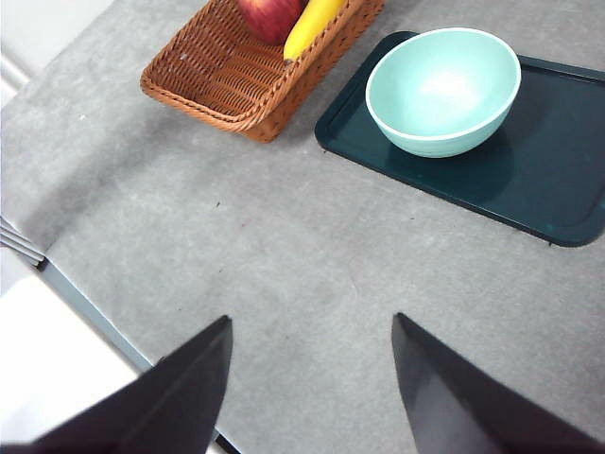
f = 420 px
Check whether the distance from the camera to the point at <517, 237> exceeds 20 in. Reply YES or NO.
NO

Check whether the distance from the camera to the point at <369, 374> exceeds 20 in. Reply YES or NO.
NO

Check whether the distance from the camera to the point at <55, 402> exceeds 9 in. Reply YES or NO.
YES

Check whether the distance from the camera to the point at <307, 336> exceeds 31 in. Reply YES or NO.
NO

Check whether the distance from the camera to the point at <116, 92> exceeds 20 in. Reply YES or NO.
YES

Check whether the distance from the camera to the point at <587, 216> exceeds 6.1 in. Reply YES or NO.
YES

